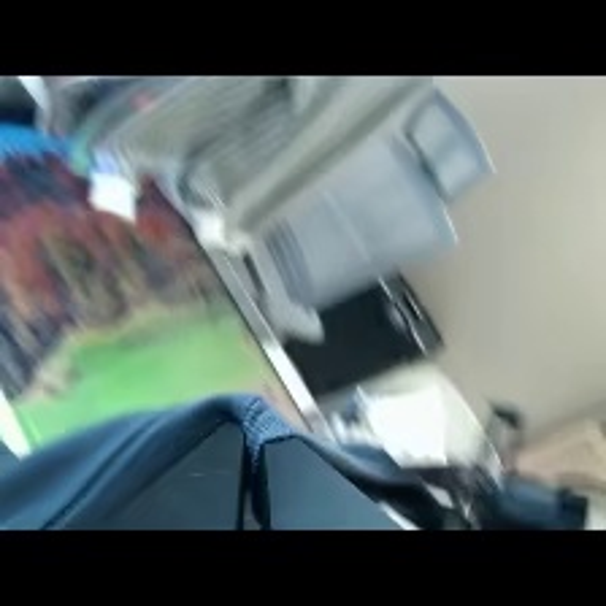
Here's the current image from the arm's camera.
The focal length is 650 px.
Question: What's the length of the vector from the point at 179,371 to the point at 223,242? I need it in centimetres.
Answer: About 34.1 centimetres, straight-line.

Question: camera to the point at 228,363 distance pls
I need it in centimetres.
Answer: It's roughly 97.0 centimetres from the lens.

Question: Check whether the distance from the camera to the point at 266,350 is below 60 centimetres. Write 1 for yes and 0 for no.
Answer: 0

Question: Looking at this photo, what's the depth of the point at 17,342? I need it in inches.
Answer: Somewhere near 26.5 inches.

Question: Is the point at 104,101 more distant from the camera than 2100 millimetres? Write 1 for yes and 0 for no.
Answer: 0

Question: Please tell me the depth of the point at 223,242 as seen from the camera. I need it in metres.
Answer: Depth: 1.138 metres.

